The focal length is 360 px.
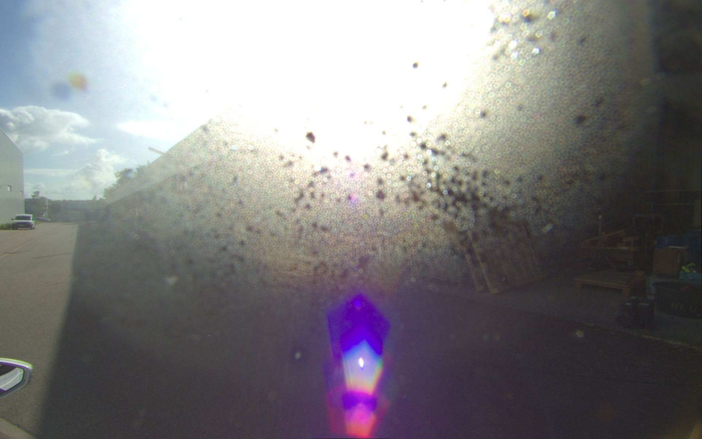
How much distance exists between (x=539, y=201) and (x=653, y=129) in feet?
20.6

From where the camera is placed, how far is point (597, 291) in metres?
6.15

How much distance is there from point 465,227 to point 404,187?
3336 mm

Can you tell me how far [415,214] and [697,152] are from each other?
13.9 meters

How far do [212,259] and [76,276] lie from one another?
11.6ft

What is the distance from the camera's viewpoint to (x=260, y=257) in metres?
9.39

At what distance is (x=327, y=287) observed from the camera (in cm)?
688

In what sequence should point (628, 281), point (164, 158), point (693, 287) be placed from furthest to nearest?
point (164, 158) → point (628, 281) → point (693, 287)

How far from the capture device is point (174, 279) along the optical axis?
26.4 ft

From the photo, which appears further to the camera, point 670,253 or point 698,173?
point 698,173

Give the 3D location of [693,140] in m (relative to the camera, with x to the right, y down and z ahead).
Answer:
(13.42, -3.23, 14.07)

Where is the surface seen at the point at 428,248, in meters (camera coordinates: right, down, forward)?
(1.49, 0.42, 6.98)

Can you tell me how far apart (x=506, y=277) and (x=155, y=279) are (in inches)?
288

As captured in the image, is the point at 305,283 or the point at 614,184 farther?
the point at 614,184

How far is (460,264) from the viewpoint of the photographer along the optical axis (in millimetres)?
6419

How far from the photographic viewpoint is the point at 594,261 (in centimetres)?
820

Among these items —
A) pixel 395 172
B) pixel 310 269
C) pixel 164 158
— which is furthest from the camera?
pixel 164 158

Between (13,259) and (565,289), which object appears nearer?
(565,289)

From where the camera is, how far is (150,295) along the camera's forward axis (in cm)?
648

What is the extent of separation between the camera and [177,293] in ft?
21.6

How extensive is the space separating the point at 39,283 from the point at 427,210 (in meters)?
8.73

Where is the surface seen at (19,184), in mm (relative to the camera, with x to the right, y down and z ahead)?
(-63625, -7680, 68867)

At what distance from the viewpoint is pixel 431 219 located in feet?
25.1
